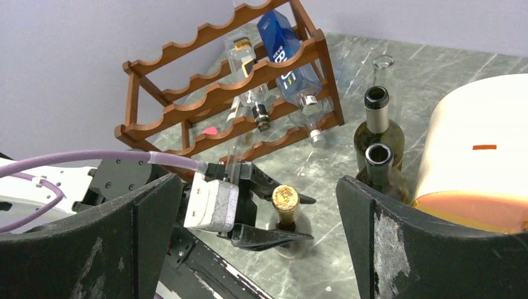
A box must be placed so both the gold cap at column 284, row 196 and the dark bottle at column 378, row 130 are to its right in the image. Which one should it sit just beside, the gold cap at column 284, row 196 or the dark bottle at column 378, row 130? The gold cap.
Which side of the dark bottle at column 378, row 130 is the inner side, facing the gold cap at column 284, row 196, in the image, right or left? Left.
